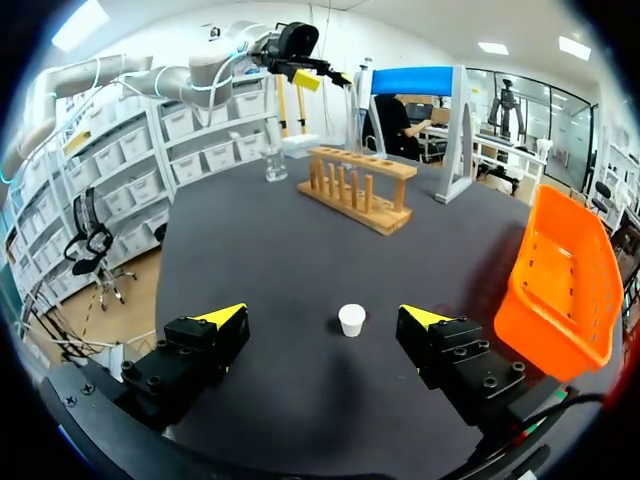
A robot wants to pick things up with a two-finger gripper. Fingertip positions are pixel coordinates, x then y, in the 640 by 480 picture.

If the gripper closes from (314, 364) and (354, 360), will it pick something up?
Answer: No

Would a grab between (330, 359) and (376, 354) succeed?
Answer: No

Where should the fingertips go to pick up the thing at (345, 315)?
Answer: [[328, 328], [375, 324]]

